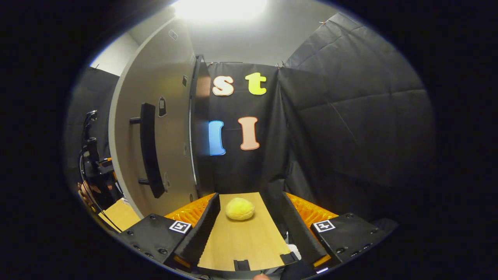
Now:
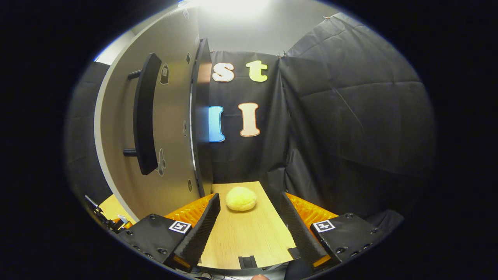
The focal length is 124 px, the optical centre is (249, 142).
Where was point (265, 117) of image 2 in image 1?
[264, 130]
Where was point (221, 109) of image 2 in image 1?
[221, 123]
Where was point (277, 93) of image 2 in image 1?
[276, 105]
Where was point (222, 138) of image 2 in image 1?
[223, 152]
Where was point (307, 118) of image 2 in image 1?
[305, 131]
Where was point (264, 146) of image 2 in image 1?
[264, 158]
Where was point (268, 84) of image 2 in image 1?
[267, 97]
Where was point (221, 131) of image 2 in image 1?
[222, 145]
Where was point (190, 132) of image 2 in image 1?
[190, 150]
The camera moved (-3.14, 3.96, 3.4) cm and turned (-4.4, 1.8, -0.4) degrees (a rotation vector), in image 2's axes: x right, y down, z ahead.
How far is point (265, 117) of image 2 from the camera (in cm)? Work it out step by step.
Same point in image 1: (264, 130)
Lens distortion: small
With the camera's turn undone = (264, 130) rotated by (4.4, -1.8, 0.4) degrees = (260, 120)
Shift in x = 260 − 265 = -5 px, too small to triangulate
Depth ≈ 99.4 cm
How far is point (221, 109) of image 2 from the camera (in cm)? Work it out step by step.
Same point in image 1: (221, 123)
Lens distortion: too large to triangulate
Depth ≈ 88.5 cm
